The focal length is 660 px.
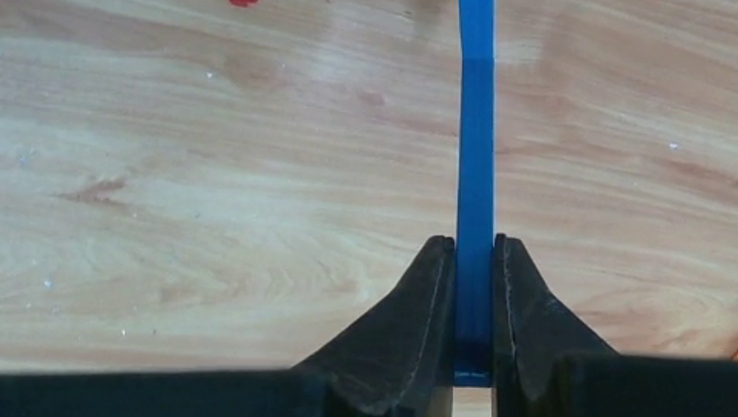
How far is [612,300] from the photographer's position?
13.80 inches

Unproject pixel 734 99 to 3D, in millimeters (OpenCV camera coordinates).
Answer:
(185, -55, 309)

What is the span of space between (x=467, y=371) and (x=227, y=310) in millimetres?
205

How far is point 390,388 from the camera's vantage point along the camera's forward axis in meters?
0.072

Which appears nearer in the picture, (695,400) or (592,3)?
(695,400)

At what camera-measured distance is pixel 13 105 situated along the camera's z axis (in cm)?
25.2

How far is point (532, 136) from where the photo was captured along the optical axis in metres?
0.296

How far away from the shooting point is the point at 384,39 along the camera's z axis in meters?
0.264

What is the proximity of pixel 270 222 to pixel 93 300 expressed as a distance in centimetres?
7.7

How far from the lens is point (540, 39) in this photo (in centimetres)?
27.6

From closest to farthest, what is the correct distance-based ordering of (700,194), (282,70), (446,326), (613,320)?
(446,326) → (282,70) → (700,194) → (613,320)

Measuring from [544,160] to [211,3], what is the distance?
15.9cm

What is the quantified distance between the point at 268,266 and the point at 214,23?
0.349 feet

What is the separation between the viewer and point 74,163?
0.867 ft

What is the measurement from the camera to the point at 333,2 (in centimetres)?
25.4

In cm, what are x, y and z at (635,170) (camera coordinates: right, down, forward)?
(13.4, -1.9, 31.6)

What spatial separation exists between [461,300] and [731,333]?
1.111 ft

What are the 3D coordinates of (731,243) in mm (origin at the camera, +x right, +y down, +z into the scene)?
(206, 21, 351)

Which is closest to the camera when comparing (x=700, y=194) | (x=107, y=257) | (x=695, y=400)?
(x=695, y=400)

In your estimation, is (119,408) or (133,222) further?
(133,222)

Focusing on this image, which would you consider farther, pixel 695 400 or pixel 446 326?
pixel 446 326

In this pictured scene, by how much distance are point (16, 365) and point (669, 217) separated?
1.016 ft

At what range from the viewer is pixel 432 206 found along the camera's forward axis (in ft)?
0.993
